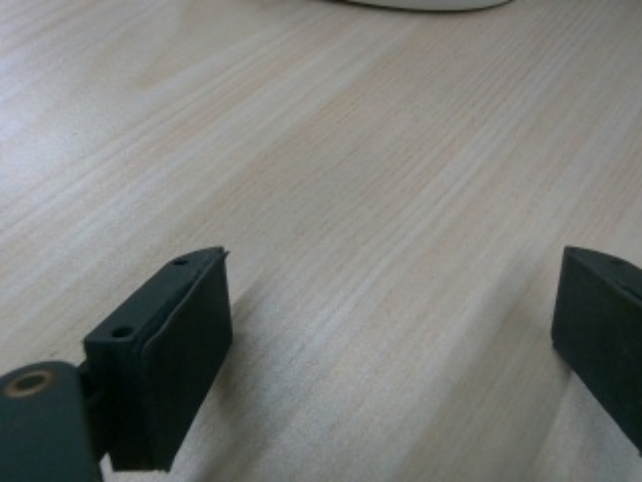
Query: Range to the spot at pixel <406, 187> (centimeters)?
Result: 12.5 cm
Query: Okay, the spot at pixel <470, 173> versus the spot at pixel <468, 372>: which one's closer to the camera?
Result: the spot at pixel <468, 372>
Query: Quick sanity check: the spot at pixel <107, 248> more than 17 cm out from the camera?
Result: no
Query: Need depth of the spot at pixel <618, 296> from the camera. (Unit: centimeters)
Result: 6.8 cm
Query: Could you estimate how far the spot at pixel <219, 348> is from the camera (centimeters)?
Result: 9.3 cm
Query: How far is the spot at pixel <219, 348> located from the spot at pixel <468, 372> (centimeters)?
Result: 5.6 cm
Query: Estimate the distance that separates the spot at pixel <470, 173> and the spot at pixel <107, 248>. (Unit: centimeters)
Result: 10.4 cm
